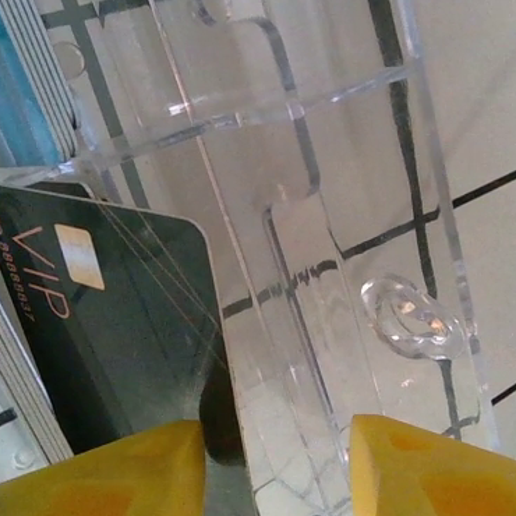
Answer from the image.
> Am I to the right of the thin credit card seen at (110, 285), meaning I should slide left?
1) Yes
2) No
1
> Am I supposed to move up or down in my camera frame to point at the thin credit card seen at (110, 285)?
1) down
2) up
2
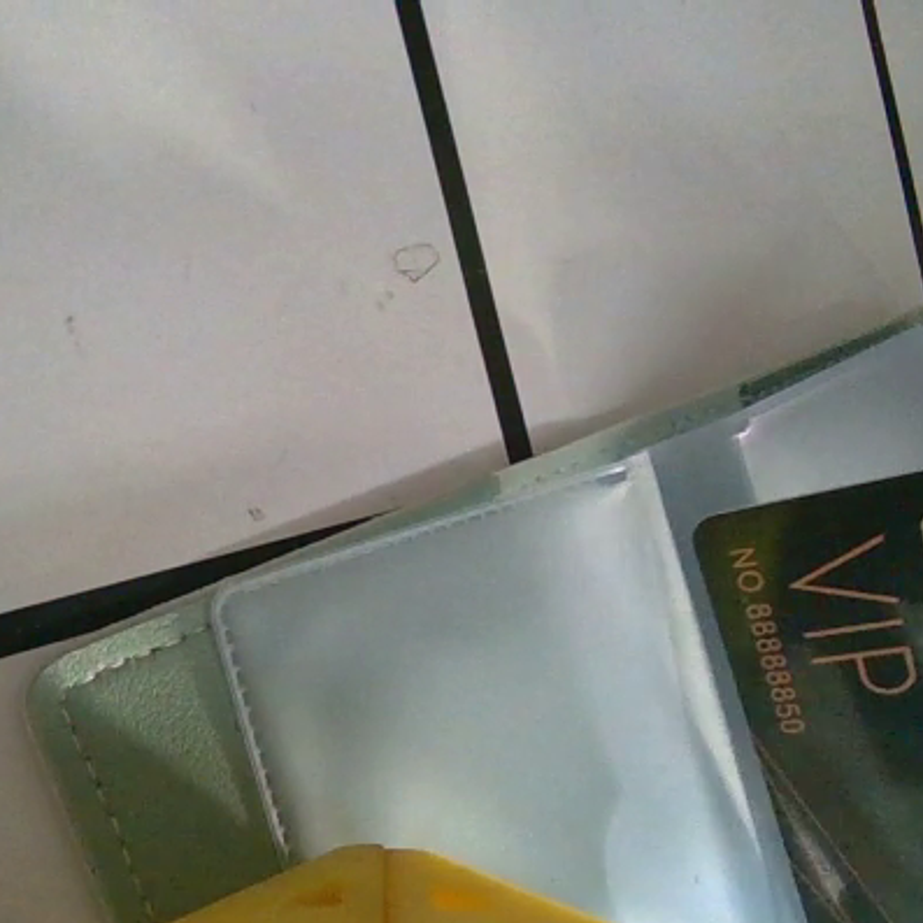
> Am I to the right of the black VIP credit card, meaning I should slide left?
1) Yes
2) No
2
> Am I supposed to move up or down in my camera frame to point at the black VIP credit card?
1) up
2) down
1
